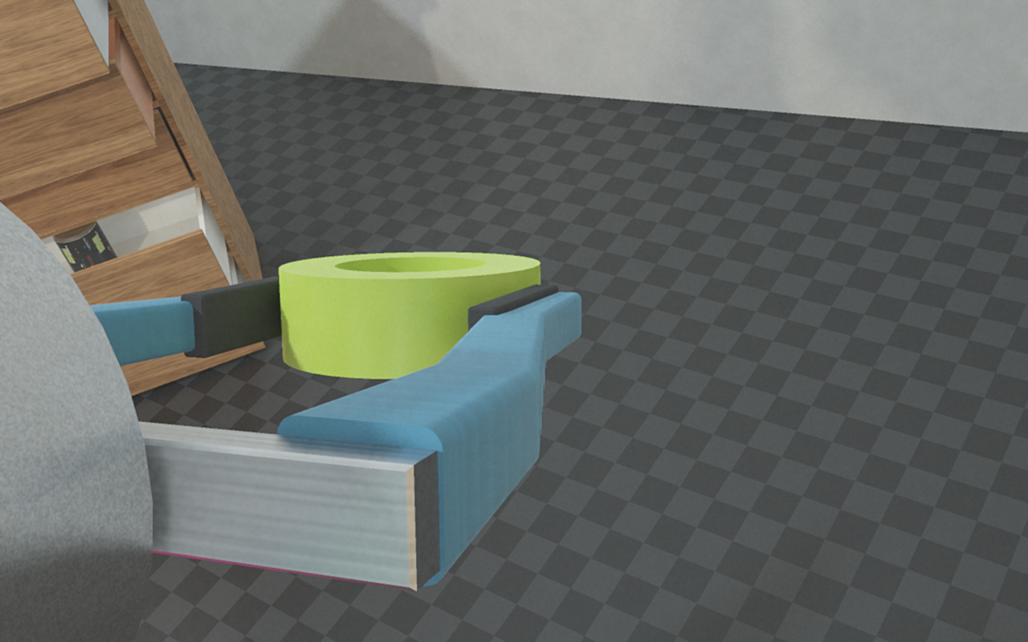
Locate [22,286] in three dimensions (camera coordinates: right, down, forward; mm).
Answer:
(-43, -3, 94)

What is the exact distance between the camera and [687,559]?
136.2 cm

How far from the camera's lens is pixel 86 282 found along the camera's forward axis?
1.618 metres

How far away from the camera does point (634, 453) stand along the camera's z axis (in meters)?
1.510

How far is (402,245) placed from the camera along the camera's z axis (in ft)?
6.572

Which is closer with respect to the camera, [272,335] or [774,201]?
[272,335]

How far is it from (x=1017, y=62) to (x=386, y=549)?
195.4cm

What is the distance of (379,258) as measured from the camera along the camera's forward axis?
0.238 meters

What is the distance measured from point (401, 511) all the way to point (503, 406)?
0.085ft

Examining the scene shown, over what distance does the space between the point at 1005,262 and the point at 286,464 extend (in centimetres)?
173.0

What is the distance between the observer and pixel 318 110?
247.1 centimetres

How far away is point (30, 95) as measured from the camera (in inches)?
53.09

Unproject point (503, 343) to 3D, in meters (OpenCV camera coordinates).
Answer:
(-0.002, 0.003, 0.150)

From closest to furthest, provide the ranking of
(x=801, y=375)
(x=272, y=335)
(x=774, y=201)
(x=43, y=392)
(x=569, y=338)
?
(x=43, y=392) < (x=569, y=338) < (x=272, y=335) < (x=801, y=375) < (x=774, y=201)

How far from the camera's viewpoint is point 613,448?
1.525 metres

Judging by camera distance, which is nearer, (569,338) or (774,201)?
(569,338)

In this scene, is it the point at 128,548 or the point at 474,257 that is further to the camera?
the point at 474,257

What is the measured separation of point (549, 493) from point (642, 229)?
59.6 centimetres

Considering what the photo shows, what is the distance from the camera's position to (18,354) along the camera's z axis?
0.293 ft

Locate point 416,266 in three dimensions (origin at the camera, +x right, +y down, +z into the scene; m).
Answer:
(-0.022, -0.012, 0.241)

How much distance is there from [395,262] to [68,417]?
150mm

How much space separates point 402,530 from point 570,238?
182.9 centimetres

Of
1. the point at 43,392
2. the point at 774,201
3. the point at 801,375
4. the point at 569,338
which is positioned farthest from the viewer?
the point at 774,201
